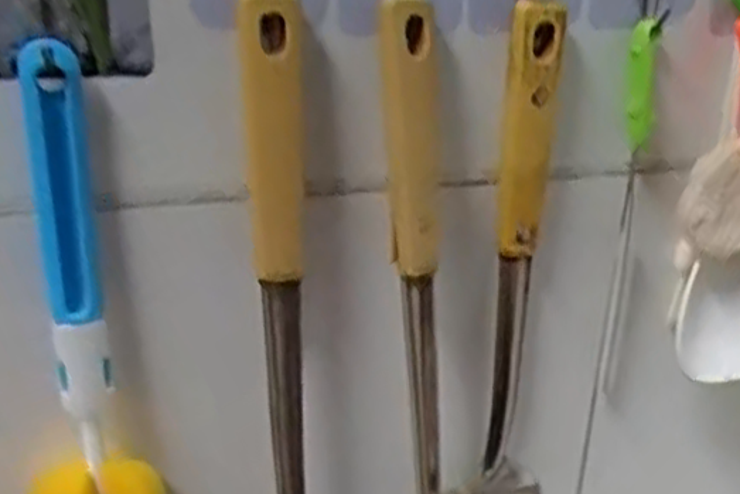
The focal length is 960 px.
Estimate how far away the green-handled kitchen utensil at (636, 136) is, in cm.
50.6
